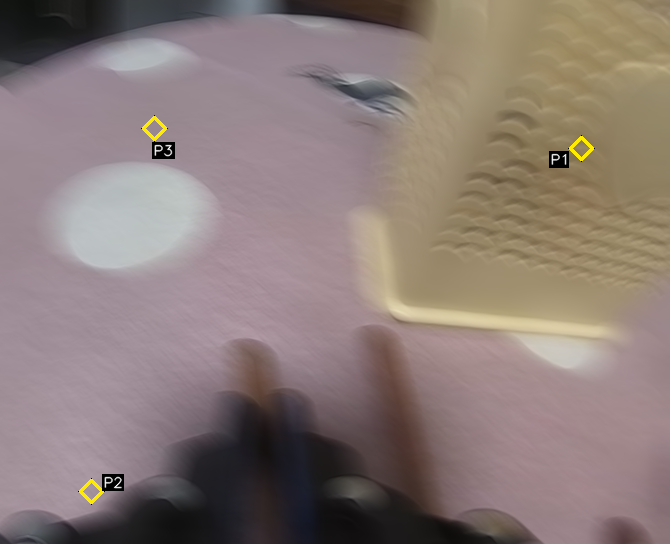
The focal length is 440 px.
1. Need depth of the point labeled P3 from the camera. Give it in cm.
About 22.6 cm
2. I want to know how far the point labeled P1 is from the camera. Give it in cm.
About 10.9 cm
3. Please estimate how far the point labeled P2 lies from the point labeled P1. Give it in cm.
About 17.0 cm
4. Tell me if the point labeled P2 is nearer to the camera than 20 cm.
Yes
